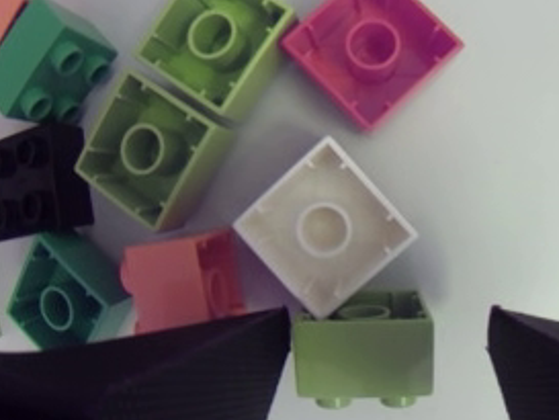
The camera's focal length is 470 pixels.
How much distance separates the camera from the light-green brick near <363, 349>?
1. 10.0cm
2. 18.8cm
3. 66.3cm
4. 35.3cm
1
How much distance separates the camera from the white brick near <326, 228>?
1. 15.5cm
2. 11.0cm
2
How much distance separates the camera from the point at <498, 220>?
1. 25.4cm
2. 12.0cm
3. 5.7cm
2
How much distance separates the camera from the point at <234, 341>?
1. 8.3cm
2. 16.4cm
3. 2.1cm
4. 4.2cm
1
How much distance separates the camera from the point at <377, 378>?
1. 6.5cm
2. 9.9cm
2
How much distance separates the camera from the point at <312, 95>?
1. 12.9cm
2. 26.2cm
1
